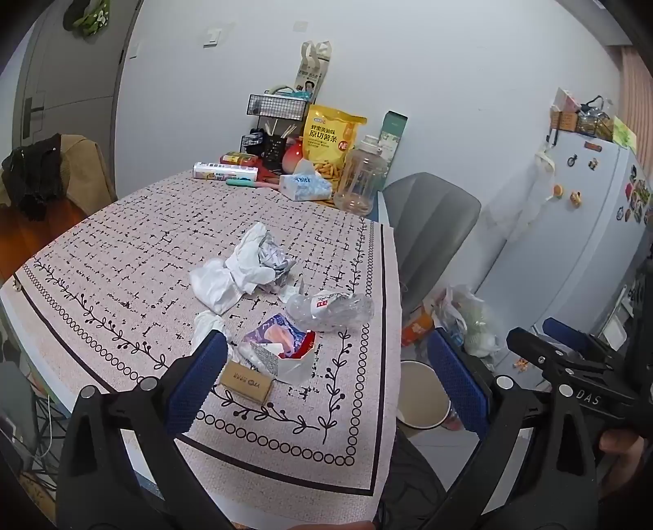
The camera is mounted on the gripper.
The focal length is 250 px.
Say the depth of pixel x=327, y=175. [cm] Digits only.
82.8
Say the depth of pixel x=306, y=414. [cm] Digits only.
22.2
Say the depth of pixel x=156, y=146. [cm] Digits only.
117.7
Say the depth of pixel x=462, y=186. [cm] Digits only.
102.4
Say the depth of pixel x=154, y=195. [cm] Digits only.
51.7
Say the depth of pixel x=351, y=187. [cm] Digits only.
69.0
